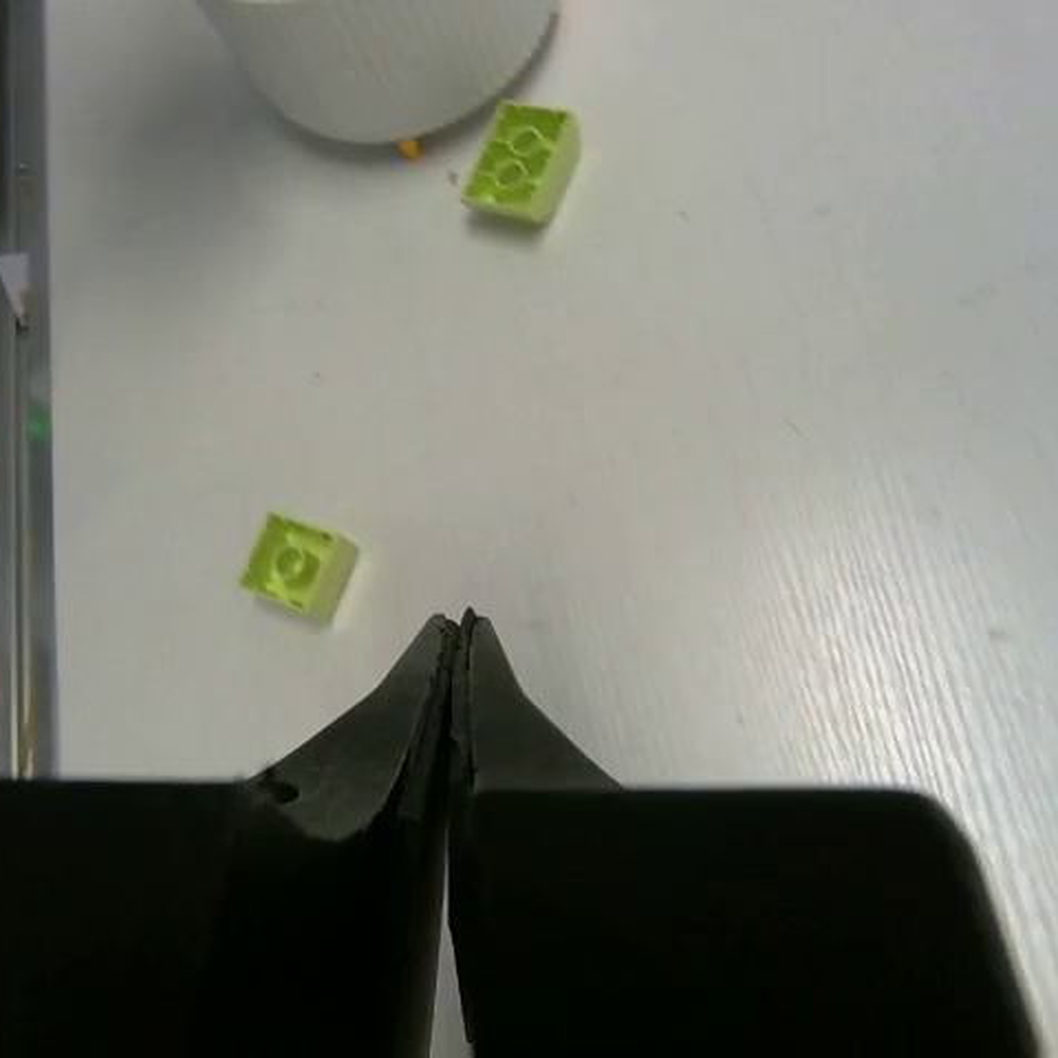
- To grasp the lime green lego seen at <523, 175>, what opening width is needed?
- 0.038 m
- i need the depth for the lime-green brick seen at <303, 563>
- 0.320 m
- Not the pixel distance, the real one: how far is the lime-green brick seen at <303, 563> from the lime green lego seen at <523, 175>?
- 0.174 m
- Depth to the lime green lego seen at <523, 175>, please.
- 0.339 m
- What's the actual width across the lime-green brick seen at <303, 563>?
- 0.037 m
